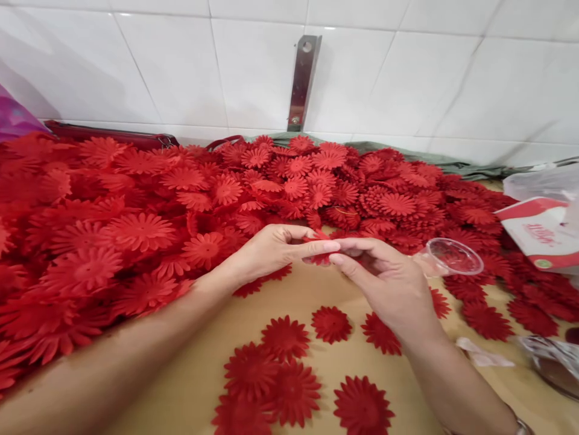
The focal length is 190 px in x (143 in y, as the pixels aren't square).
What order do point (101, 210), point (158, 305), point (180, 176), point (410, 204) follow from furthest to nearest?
point (410, 204) > point (180, 176) > point (101, 210) > point (158, 305)

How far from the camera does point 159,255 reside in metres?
0.218

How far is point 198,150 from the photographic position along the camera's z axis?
43.1 cm

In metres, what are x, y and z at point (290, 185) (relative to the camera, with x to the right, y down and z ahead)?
(0.001, -0.074, 0.339)

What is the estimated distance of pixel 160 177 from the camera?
0.875ft

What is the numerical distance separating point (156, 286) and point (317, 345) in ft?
0.685

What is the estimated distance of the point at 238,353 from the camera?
0.208 metres

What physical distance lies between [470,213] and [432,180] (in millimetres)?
104

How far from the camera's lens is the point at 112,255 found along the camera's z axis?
0.183 metres

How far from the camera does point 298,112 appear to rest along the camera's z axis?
1.352 ft

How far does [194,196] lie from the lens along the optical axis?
0.887ft

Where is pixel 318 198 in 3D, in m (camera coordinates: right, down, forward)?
(0.050, -0.044, 0.333)

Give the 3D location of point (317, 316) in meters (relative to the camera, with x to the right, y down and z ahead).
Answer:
(0.036, 0.171, 0.244)

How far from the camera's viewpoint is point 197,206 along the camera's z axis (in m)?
0.262

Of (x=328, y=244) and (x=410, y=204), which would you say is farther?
(x=410, y=204)

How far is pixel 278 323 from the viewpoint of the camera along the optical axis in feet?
0.780

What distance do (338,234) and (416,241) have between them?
126 millimetres

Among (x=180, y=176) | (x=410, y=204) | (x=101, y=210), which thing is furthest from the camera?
(x=410, y=204)

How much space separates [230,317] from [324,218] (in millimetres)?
254

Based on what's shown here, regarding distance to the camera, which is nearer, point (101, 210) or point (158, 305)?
point (158, 305)

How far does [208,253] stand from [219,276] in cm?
4.7

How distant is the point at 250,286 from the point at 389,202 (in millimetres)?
298
